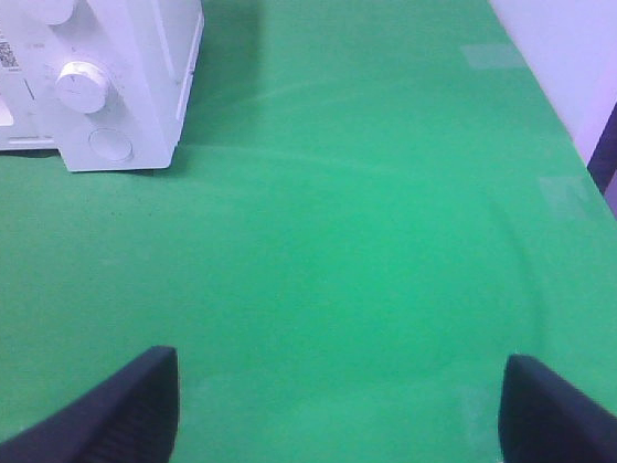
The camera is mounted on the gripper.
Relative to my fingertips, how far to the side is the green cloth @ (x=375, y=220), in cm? 3.3 cm right
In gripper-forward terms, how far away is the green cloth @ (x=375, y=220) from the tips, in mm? ~354 mm
